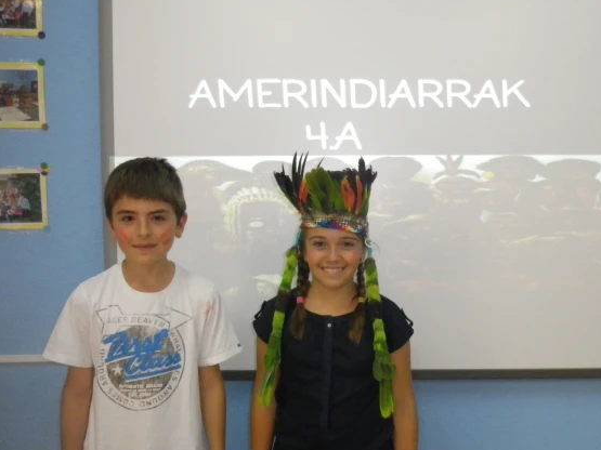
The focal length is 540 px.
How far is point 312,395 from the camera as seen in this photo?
4.29ft

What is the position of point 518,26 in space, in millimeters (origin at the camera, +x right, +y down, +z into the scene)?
(656, -598, 1649)

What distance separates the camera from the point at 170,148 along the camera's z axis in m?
1.61

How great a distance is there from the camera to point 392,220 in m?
1.67

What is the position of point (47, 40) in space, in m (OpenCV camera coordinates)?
(-0.76, -0.55, 1.62)

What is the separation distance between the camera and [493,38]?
1648mm

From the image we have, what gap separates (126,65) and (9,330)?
2.91 ft

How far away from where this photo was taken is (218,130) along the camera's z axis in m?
1.62

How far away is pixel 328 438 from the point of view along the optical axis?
129 cm

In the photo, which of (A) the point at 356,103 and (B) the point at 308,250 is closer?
(B) the point at 308,250

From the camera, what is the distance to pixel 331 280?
1.29 meters

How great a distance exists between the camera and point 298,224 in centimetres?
166

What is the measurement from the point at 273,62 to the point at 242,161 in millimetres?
311

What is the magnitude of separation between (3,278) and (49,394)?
386 millimetres

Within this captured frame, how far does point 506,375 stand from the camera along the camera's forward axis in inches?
66.5

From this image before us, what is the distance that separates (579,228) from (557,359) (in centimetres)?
42

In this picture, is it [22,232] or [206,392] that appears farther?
[22,232]

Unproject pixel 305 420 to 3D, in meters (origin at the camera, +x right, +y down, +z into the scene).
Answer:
(0.01, 0.48, 1.31)

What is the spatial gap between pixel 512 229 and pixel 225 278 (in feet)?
2.95

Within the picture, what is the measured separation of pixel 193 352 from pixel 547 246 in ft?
3.69
